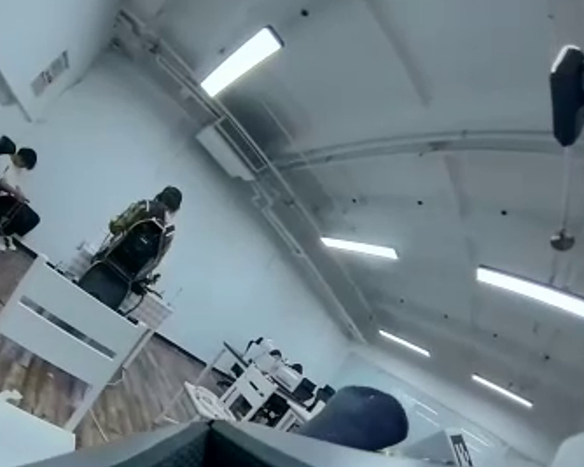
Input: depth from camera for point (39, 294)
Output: 43.4 cm
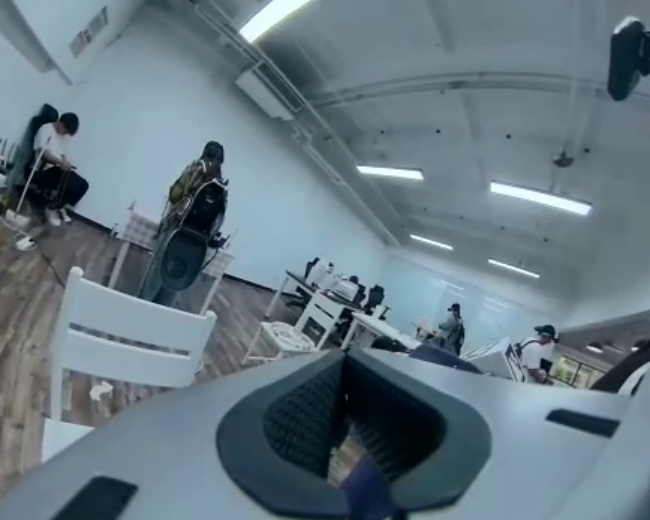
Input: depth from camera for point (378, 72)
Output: 217.5 cm
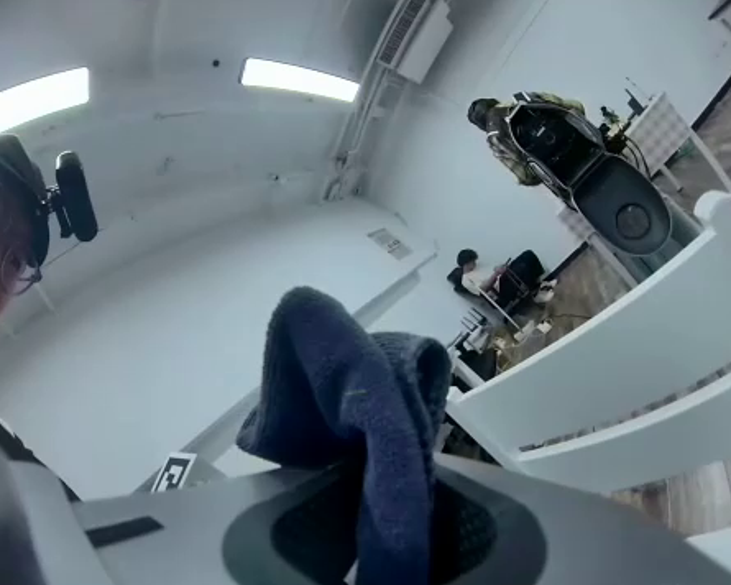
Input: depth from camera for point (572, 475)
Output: 17.1 cm
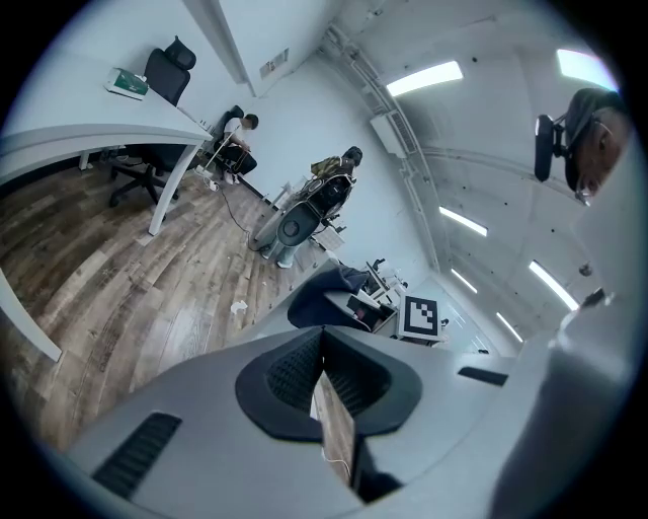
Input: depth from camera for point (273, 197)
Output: 305.3 cm
